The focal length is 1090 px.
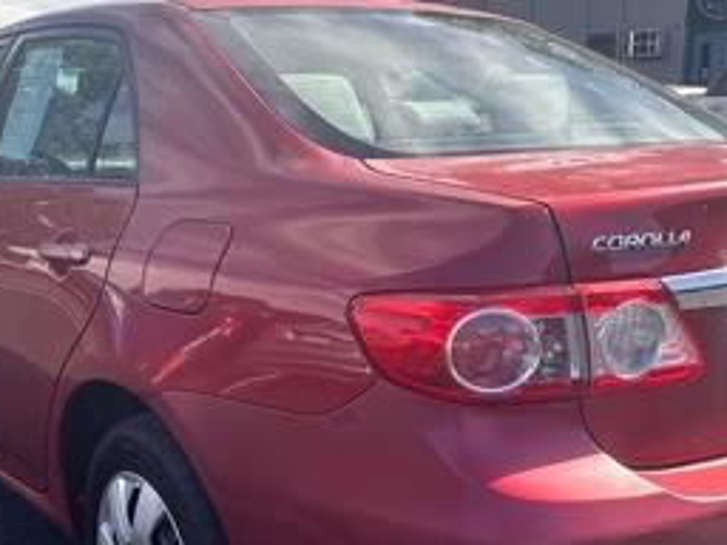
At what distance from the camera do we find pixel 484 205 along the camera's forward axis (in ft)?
6.03

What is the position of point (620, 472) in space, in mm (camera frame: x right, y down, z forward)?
(427, 333, 1789)

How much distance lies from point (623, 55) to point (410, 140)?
13787 mm

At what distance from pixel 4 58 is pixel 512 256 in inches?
88.6

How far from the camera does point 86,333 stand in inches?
101

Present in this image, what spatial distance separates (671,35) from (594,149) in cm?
1309

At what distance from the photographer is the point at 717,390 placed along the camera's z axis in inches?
76.7

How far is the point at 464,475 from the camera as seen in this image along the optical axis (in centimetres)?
172

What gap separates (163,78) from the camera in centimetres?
261

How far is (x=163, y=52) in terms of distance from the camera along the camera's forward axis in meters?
2.67

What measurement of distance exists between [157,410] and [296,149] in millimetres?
617

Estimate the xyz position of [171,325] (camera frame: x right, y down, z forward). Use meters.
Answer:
(-0.40, 0.11, 2.28)

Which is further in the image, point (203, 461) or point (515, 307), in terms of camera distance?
point (203, 461)

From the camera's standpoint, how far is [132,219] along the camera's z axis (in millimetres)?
2501

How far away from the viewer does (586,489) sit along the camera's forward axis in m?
1.74

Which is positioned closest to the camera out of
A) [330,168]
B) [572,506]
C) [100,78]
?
[572,506]

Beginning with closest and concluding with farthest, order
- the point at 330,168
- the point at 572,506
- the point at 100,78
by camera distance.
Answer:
the point at 572,506 → the point at 330,168 → the point at 100,78

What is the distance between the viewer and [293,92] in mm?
2446

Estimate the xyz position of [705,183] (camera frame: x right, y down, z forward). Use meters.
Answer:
(0.62, -0.16, 2.01)

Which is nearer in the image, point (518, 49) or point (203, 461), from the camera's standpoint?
point (203, 461)

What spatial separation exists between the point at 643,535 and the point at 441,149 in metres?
0.95

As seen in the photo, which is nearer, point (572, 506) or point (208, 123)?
point (572, 506)

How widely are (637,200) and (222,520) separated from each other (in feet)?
3.29
